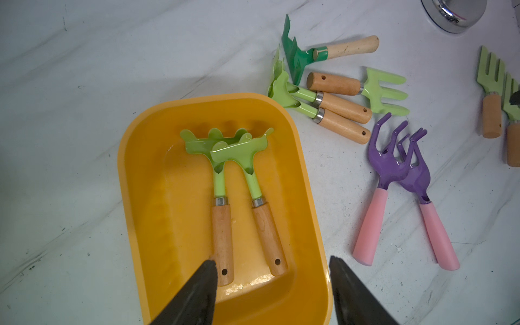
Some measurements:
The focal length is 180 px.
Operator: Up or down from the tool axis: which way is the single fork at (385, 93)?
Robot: up
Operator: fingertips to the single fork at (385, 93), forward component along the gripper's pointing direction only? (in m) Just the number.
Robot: 0.247
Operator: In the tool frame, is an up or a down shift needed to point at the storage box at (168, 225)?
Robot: down
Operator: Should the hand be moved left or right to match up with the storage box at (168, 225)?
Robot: left
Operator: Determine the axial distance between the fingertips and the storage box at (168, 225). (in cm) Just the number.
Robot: 9.2
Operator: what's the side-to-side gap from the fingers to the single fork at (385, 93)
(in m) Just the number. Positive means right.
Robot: 0.189
